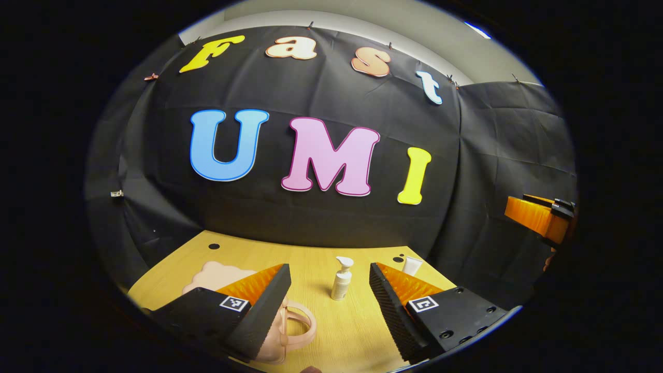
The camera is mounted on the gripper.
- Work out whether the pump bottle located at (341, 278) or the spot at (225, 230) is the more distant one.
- the spot at (225, 230)
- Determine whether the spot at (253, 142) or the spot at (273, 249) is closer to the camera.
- the spot at (253, 142)
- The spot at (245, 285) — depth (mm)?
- 89 millimeters
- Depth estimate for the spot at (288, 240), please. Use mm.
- 711 millimeters
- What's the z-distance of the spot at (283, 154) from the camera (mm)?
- 595 millimeters
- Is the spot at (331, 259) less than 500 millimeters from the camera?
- no
